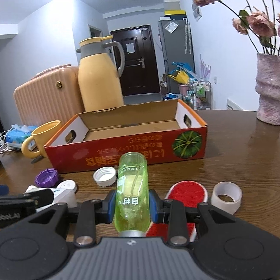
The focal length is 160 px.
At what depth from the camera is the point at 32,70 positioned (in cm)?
251.2

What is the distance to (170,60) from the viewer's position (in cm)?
268.7

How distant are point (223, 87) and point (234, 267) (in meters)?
1.72

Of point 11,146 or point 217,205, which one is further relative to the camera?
point 11,146

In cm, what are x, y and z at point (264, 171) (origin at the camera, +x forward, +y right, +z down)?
(24.3, 24.7, 5.5)

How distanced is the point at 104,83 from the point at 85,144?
27.5 centimetres

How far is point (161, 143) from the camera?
0.29m

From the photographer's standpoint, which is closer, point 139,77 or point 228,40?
point 228,40

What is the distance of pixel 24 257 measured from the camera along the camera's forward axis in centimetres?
3.3

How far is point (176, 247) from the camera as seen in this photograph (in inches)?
1.97

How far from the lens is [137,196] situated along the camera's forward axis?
122 millimetres

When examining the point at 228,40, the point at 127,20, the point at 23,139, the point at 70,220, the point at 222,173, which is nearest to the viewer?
the point at 70,220

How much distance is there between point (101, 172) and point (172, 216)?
234 mm

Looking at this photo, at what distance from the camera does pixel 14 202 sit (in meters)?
0.10

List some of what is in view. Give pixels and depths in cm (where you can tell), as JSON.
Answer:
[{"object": "red cardboard box", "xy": [131, 148]}, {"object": "green bottle", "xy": [132, 190], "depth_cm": 12.7}]

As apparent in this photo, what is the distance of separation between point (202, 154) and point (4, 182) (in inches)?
20.24

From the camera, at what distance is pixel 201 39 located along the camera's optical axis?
1.81 m

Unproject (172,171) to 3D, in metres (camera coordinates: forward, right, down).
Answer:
(0.289, 0.061, 0.058)
